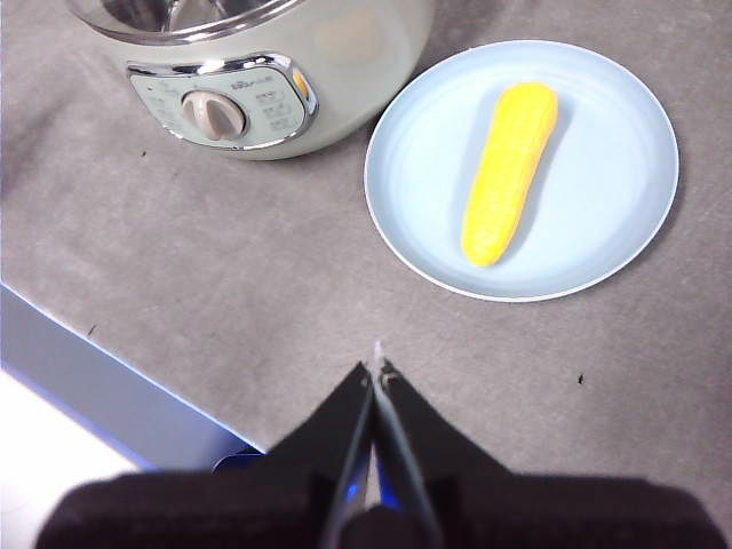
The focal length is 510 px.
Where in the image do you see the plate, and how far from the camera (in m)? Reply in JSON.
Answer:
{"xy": [619, 195], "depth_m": 0.344}

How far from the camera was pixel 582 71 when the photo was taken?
37.3 centimetres

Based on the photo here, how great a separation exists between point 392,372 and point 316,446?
0.039 meters

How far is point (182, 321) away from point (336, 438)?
0.325m

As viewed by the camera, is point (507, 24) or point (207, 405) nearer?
point (207, 405)

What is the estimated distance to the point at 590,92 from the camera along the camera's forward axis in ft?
1.220

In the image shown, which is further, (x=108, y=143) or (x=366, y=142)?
(x=108, y=143)

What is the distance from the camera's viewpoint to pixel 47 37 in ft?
1.806

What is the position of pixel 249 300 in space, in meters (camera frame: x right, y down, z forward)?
(-0.092, 0.020, 0.379)

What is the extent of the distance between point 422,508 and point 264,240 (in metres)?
0.340

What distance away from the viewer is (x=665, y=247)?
0.330 m

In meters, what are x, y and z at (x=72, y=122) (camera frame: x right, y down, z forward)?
(-0.286, -0.142, 0.490)

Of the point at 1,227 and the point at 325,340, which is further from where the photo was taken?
the point at 1,227

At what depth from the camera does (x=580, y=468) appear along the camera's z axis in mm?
293

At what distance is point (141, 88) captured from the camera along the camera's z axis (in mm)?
338

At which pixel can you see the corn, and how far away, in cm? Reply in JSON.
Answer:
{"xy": [509, 170], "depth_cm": 33.0}

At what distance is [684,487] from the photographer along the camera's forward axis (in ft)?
0.914

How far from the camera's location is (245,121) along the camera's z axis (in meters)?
0.339

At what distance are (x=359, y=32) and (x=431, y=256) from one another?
0.151 metres
